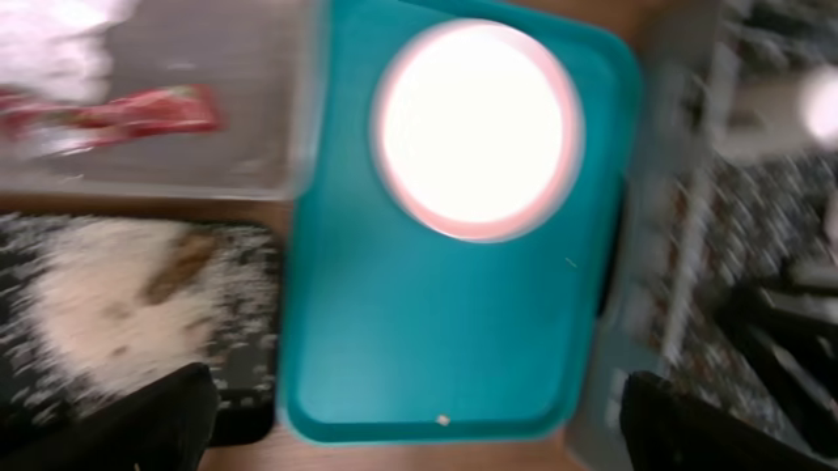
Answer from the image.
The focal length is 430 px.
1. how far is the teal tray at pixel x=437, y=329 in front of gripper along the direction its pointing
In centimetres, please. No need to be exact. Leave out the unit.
26
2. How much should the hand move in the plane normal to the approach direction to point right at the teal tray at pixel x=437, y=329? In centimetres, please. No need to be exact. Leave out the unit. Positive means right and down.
(2, 19)
